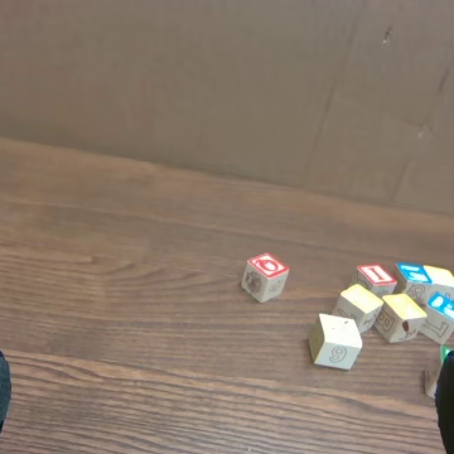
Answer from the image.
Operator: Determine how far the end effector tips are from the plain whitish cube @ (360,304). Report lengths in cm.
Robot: 29.3 cm
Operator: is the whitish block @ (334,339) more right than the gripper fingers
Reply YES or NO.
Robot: YES
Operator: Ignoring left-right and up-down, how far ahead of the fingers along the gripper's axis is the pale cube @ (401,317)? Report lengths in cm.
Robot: 21.4 cm
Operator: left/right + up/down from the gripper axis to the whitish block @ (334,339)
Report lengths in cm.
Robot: right 9.1 cm, down 14.3 cm
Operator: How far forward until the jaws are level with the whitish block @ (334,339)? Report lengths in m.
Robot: 0.174 m
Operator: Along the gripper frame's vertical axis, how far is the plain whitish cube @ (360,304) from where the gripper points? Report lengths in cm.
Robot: down 14.5 cm
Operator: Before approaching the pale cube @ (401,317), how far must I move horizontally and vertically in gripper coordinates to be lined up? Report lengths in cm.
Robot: right 16.1 cm, down 15.3 cm
